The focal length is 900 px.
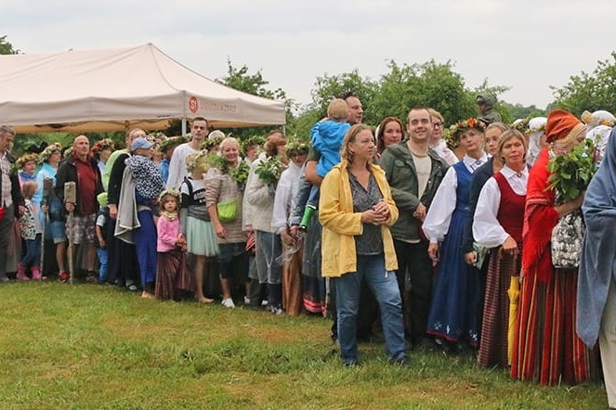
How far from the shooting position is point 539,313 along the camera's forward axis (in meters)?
6.08

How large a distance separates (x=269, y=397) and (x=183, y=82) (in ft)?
36.0

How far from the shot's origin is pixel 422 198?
24.2 ft

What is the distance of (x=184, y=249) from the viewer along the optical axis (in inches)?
408

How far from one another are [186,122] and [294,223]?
785 centimetres

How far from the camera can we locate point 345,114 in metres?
8.09

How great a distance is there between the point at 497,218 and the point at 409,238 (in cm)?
101

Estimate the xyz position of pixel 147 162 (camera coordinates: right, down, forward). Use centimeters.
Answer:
(-192, -51, 1102)

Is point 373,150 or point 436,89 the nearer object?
point 373,150

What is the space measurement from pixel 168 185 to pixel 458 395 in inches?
235

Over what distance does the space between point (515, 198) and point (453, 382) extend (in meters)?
1.39

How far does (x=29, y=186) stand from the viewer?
12.9 m

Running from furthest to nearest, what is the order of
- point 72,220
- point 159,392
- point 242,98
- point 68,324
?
point 242,98 → point 72,220 → point 68,324 → point 159,392

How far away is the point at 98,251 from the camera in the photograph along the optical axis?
12122 mm

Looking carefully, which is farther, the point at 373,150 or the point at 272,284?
the point at 272,284

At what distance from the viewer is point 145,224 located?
10968 millimetres

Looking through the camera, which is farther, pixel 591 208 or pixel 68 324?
pixel 68 324

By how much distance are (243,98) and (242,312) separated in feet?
23.4

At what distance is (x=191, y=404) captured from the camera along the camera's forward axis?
5.84 m

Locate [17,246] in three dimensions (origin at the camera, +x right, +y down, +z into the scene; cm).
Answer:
(-394, 56, 1265)

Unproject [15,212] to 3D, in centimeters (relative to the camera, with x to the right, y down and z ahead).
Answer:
(-395, 10, 1260)

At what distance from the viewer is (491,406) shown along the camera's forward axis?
18.1 feet

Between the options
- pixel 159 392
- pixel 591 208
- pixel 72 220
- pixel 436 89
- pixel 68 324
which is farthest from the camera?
pixel 436 89
